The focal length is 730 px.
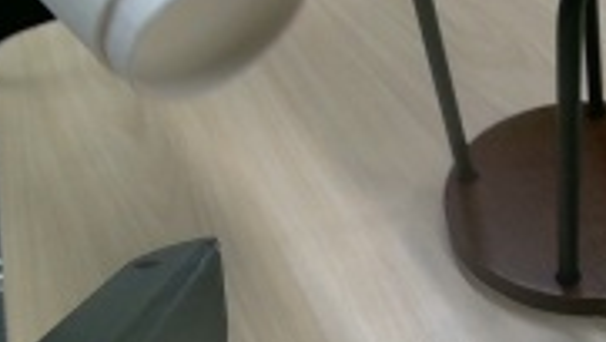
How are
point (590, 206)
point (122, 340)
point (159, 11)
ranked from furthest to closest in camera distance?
point (590, 206) > point (159, 11) > point (122, 340)

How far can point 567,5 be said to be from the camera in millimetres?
167

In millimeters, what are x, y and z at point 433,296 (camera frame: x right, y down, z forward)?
(47, 45, 258)

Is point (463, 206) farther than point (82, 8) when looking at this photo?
Yes

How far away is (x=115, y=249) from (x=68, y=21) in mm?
138

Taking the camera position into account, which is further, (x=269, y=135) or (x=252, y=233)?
(x=269, y=135)

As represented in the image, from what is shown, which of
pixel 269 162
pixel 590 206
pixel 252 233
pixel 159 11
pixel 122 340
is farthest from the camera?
pixel 269 162

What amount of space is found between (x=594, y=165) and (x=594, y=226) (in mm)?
33

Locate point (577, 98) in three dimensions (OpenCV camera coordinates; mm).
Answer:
(72, -19, 183)

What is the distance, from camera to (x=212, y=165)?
354 millimetres

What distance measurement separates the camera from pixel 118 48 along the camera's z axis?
201 mm

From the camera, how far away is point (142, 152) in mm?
377

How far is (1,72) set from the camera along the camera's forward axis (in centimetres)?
48.2

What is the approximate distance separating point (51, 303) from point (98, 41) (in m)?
0.148

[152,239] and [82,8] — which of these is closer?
[82,8]

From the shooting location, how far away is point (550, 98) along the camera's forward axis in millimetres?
324

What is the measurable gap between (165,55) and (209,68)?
0.019 meters

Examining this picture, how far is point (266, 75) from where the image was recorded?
0.402 metres

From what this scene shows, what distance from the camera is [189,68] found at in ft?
0.718

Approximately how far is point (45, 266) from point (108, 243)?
2.7cm

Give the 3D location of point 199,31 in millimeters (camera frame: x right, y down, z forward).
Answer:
(-26, -37, 207)

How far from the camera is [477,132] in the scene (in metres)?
0.320

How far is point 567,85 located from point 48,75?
14.00 inches
